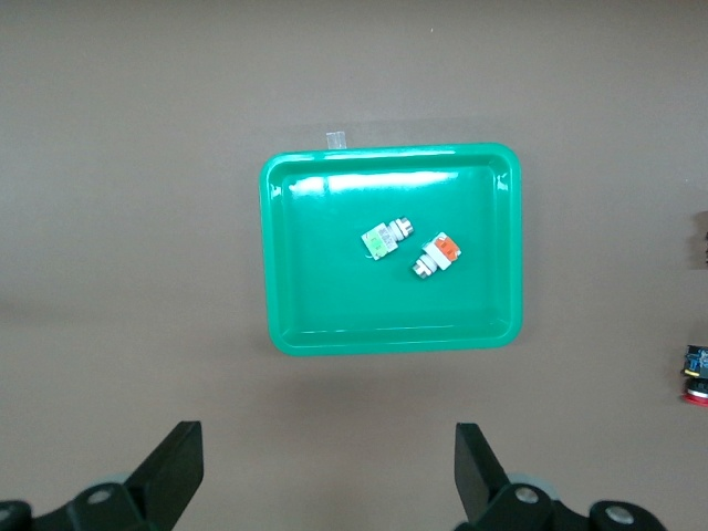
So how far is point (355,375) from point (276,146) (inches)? 13.0
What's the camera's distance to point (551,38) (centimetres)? 54.6
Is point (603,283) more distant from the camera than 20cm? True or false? True
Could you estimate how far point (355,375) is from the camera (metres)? 0.598
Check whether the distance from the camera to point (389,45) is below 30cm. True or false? False
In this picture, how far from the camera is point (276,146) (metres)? 0.564
